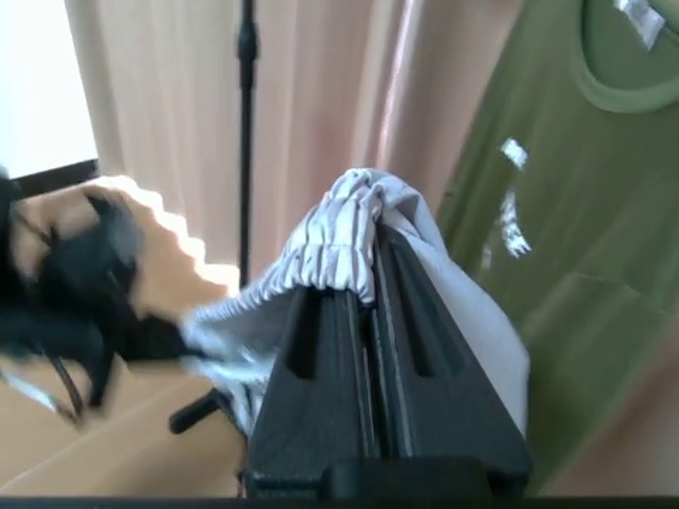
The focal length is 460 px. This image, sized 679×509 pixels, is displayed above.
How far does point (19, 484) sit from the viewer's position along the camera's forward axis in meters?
0.899

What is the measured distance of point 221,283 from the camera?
130.4 centimetres

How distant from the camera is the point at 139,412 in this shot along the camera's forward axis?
3.385 feet

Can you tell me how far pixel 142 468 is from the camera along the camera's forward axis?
0.940m

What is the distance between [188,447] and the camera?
97.9 centimetres

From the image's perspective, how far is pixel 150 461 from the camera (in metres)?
0.951

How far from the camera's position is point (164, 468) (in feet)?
3.096
